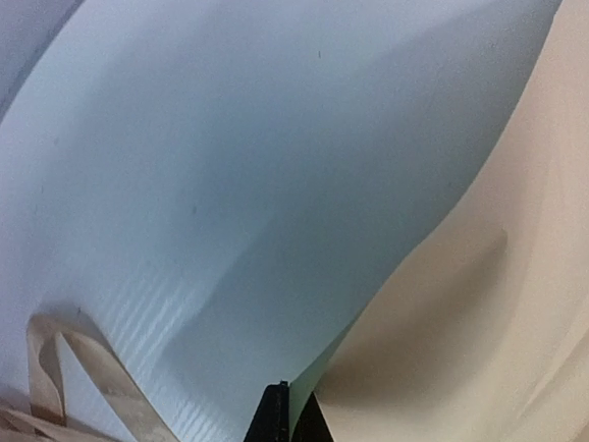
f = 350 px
The point at (520, 302) sits 0.196 meters from the camera.
Measured from the camera, the point at (347, 38) is 0.182 meters away.
The Euclidean distance from the paper located at (484, 287) to the ribbon located at (66, 415) measures 0.279 meters.
The paper located at (484, 287) is at a depth of 0.189 meters.
The estimated depth of the ribbon located at (66, 415) from the camera is 0.168 meters.
Looking through the camera, the point at (100, 240) is about 0.169 meters away.
